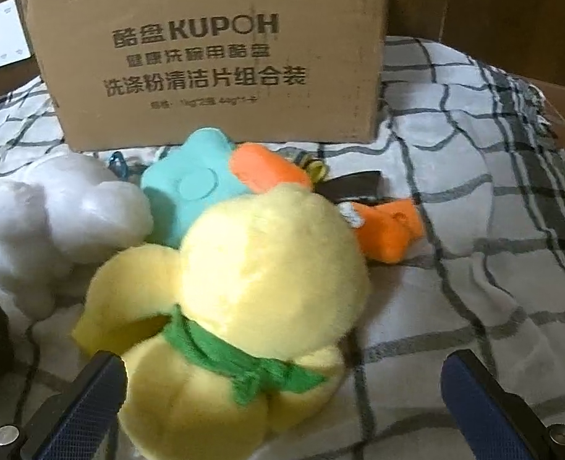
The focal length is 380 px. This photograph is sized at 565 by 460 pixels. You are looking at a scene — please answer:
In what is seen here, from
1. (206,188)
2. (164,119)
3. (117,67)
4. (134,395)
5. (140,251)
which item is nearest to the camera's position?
(134,395)

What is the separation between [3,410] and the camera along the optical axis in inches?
5.47

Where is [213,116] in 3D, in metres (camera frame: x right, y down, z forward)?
(-0.046, -0.076, 0.244)

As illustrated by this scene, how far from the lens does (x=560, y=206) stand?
21.7 cm

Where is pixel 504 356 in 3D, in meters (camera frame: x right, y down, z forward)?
(0.102, 0.057, 0.148)

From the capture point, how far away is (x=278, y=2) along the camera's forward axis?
186mm

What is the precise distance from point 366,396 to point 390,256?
0.194ft

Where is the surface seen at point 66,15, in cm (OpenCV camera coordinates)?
(-13.5, -13.6, 18.4)

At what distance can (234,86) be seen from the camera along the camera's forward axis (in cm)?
22.7

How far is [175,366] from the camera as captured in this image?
115 millimetres

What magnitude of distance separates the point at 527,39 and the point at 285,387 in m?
0.491

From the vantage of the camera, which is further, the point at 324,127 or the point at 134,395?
the point at 324,127

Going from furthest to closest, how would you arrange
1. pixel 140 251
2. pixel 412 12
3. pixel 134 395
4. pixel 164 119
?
1. pixel 412 12
2. pixel 164 119
3. pixel 140 251
4. pixel 134 395

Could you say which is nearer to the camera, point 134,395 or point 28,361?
point 134,395

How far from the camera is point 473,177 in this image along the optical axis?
0.217 meters

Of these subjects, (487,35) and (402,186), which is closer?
(402,186)

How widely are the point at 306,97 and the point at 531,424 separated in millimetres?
215

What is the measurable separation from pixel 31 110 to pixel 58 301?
0.265m

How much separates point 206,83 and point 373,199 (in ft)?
0.411

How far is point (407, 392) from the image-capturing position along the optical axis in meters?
0.144

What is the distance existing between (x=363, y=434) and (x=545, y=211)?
195 mm

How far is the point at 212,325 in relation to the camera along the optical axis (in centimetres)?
12.0

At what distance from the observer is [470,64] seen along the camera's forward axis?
0.349m
